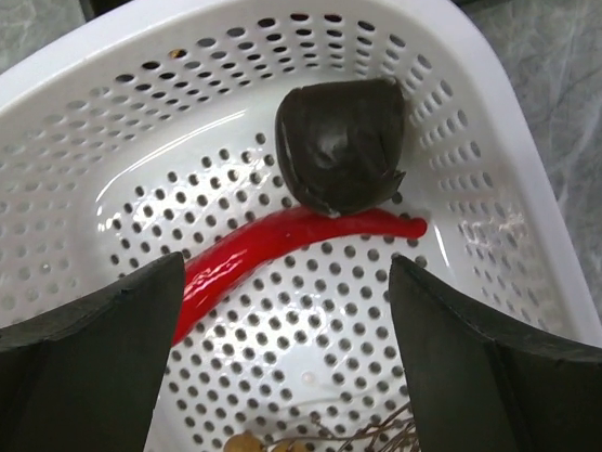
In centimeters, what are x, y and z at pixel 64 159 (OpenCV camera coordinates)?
(-11.3, -3.2, 20.0)

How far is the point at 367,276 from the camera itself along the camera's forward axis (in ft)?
0.732

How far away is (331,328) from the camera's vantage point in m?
0.231

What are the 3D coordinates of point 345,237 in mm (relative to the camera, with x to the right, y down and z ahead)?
(23, 6, 221)

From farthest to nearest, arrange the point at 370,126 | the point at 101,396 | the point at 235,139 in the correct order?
the point at 235,139 → the point at 370,126 → the point at 101,396

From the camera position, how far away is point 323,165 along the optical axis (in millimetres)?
168

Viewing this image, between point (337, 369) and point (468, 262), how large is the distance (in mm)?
91

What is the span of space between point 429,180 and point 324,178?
62 mm

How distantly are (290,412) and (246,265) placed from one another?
10.0 cm

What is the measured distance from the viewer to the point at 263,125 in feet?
0.705

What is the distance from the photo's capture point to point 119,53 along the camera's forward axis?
140mm

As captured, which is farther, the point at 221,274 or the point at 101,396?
the point at 221,274

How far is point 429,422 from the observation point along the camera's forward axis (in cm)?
10.3

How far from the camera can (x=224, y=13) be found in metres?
0.132

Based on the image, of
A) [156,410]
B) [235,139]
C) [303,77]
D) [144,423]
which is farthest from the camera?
[156,410]

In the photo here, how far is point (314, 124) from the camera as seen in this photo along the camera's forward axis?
0.164 m

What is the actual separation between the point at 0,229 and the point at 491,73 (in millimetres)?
212

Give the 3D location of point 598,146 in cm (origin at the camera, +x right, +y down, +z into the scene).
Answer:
(14.1, -3.7, 19.9)

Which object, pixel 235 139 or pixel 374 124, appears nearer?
pixel 374 124

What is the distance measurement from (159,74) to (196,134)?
0.194ft

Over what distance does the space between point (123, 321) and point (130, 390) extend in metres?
0.019

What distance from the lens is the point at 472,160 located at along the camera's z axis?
15.4cm

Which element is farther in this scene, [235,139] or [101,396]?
[235,139]
